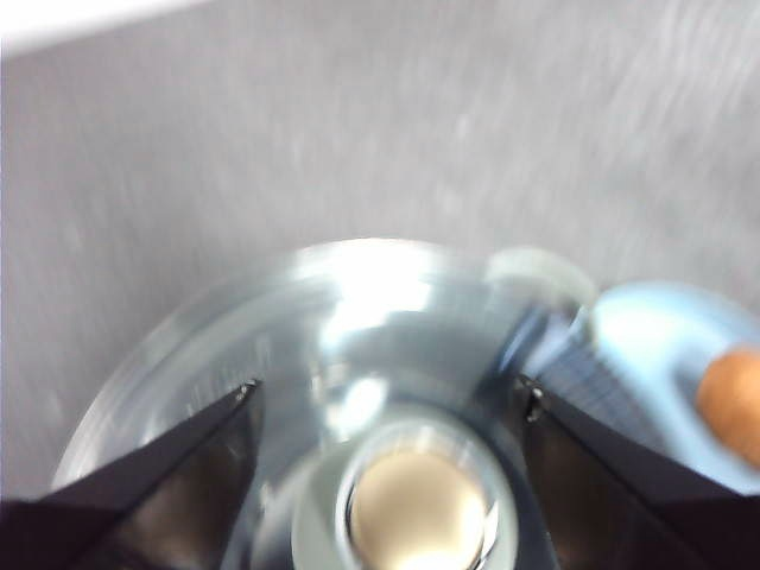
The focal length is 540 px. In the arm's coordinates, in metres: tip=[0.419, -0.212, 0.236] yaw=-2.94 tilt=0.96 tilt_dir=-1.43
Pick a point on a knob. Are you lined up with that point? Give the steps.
Knob: pixel (419, 506)
Where the gripper would land if lowered straight down: (378, 445)
Offset right in the image ≈ 0.012 m
Offset up in the image ≈ -0.018 m
Image right, in the arm's axes = (cos(yaw), sin(yaw)) = (cos(-2.94), sin(-2.94)) = (-0.980, -0.200)
Image up, in the arm's axes = (-sin(yaw), cos(yaw)) = (0.200, -0.980)
Move = offset right × image right + offset up × image up = 0.012 × (-0.980, -0.200) + (-0.018) × (0.200, -0.980) = (-0.015, 0.015) m
New position = tip + move = (0.419, -0.212) + (-0.015, 0.015) = (0.404, -0.197) m
Distance to move = √((-0.015)² + 0.015²) = 0.021 m
Lined up (within 0.02 m)? 0.021 ≥ 0.02, so no
